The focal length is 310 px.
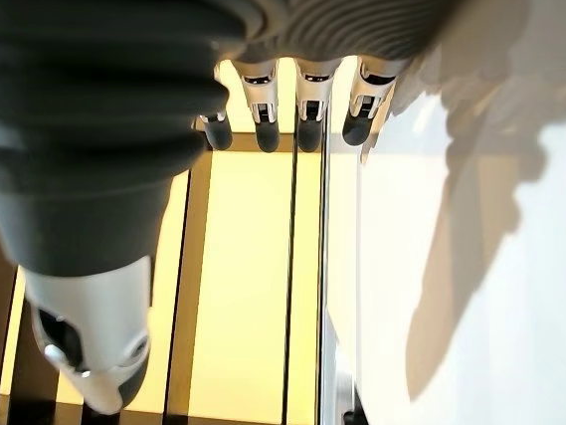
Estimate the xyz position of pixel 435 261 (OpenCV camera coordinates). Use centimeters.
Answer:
(4.1, 1.3, 8.7)

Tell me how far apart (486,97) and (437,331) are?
58mm

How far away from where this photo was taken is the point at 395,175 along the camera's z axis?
0.12m

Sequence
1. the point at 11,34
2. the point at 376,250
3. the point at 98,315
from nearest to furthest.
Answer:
the point at 11,34
the point at 98,315
the point at 376,250

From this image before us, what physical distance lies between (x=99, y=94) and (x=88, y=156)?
10 millimetres

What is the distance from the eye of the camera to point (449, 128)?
0.08 metres

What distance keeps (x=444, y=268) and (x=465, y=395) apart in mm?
29

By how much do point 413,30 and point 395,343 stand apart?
0.10 meters

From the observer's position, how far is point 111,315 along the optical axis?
64 mm

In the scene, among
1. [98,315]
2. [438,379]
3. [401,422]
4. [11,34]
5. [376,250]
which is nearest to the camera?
[11,34]

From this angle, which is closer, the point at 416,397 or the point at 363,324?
the point at 416,397

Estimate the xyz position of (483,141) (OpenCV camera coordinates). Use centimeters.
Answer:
(4.1, -1.4, 6.7)

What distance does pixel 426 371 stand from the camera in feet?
0.30

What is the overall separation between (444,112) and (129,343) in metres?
0.10

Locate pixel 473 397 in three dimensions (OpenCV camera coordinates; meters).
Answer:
(0.041, 0.040, 0.068)

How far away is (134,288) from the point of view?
0.214 feet

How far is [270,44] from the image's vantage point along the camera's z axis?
3.25 inches

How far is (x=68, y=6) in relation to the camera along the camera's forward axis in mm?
42

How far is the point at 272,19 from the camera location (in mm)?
65

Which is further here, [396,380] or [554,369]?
[396,380]

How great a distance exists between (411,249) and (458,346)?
0.110ft

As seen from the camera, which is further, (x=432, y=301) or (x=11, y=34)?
(x=432, y=301)

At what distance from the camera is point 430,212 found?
0.296 feet
